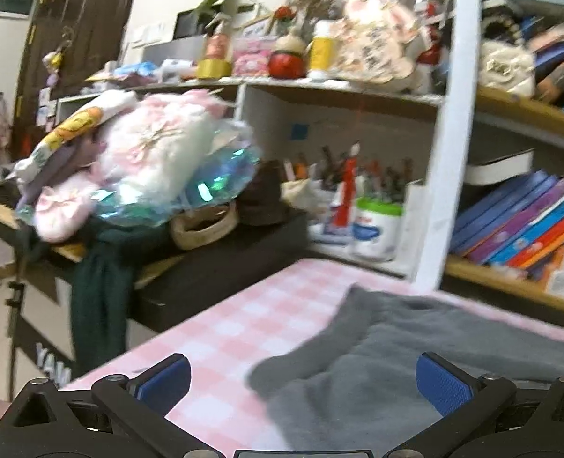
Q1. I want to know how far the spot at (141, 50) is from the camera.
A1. 42.2 inches

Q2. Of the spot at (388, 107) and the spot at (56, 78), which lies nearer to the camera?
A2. the spot at (388, 107)

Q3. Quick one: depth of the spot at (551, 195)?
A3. 18.0 inches

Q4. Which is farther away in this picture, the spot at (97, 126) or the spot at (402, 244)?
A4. the spot at (402, 244)

